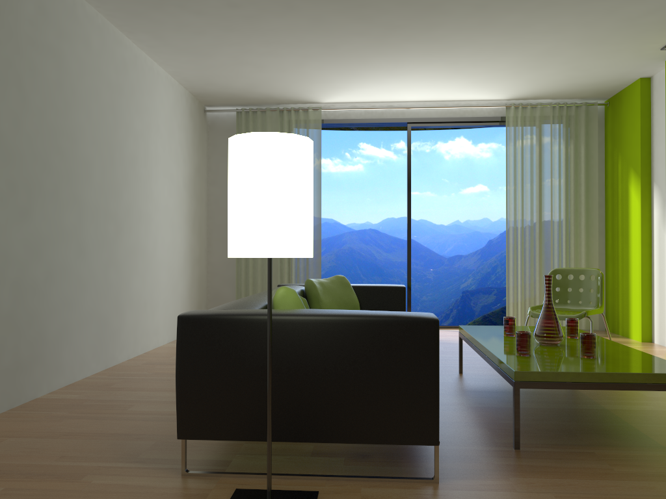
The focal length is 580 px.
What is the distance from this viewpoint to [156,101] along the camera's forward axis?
533 centimetres

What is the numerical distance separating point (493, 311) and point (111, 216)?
32.1ft

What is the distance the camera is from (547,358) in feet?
9.38

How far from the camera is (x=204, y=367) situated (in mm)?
2204

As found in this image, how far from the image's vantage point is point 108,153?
437 cm

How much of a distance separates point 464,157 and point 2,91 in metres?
10.8

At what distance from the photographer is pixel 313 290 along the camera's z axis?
4.19m

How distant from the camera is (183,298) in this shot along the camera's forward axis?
6078mm

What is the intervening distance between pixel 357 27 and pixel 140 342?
10.4ft

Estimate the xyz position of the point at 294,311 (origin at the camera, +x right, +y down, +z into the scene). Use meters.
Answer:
(-0.15, 0.24, 2.27)

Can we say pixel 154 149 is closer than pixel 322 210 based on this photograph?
Yes

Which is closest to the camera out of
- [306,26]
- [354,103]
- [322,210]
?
[306,26]

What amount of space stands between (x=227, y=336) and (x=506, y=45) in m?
3.84

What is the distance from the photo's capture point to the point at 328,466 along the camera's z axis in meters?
2.33

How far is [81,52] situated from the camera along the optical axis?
397 cm

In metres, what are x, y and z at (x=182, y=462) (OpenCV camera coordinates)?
(-0.58, 0.82, 2.23)

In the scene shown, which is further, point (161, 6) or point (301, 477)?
point (161, 6)

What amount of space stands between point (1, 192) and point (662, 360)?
352 centimetres

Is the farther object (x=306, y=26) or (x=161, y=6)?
(x=306, y=26)

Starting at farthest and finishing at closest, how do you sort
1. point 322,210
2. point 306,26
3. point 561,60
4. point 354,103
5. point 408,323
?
point 322,210, point 354,103, point 561,60, point 306,26, point 408,323

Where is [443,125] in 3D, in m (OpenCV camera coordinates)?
(1.30, -1.47, 6.80)

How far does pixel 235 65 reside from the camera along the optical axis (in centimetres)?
539

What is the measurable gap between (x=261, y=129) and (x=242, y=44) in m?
1.97
